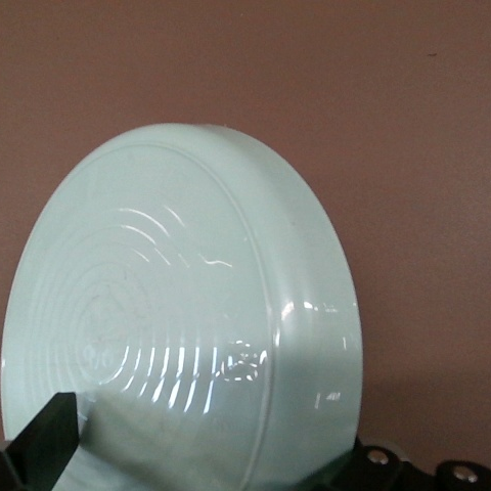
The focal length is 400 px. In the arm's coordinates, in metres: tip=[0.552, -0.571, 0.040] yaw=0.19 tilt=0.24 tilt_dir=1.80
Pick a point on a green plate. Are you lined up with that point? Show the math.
Green plate: pixel (185, 307)
Where the gripper would land: (194, 399)
Error right in the picture ≈ 0.002 m
Error up in the picture ≈ 0.037 m
Picture right, in the arm's axes = (cos(yaw), sin(yaw)) = (cos(0.19), sin(0.19)) = (0.982, 0.189)
Picture up, in the arm's axes = (-sin(yaw), cos(yaw)) = (-0.189, 0.982)
Move = error right · picture right + error up · picture up = 0.002 · (0.982, 0.189) + 0.037 · (-0.189, 0.982) = (-0.005, 0.037) m
New position = tip + move = (0.552, -0.571) + (-0.005, 0.037) = (0.547, -0.534) m
Length of the move = √((-0.005)² + 0.037²) = 0.037 m
Lined up (within 0.02 m)? 0.037 ≥ 0.02, so no
